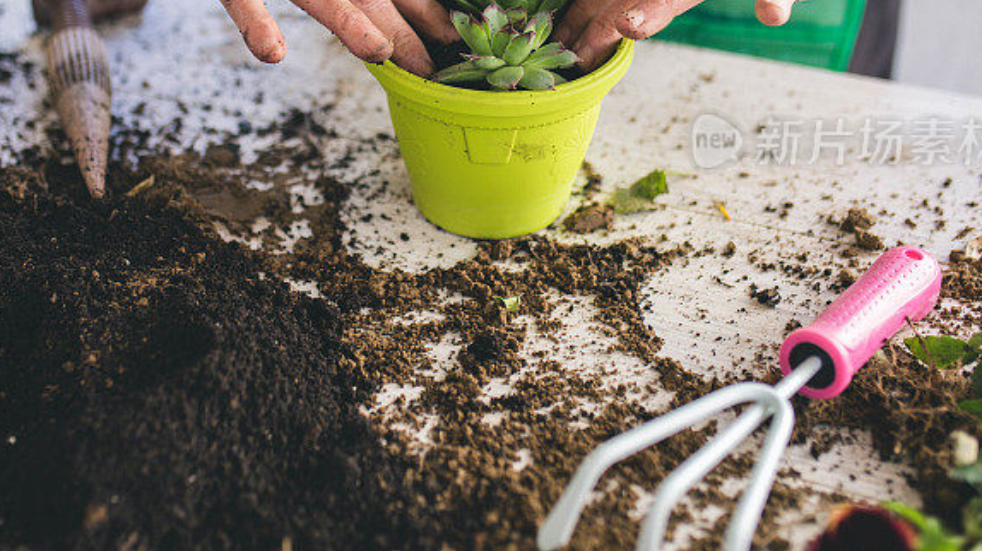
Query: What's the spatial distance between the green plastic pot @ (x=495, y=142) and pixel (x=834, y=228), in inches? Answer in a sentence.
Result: A string stretched from the green plastic pot @ (x=495, y=142) to pixel (x=834, y=228) would measure 6.9 in.
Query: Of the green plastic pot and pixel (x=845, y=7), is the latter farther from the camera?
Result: yes
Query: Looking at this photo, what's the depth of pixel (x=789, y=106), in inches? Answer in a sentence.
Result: From the lens, pixel (x=789, y=106) is about 27.0 in away.
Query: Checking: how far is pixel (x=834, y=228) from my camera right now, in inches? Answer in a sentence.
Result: Pixel (x=834, y=228) has a depth from the camera of 24.1 in.
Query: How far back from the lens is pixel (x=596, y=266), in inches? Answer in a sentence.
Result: The camera is separated from pixel (x=596, y=266) by 23.5 in.
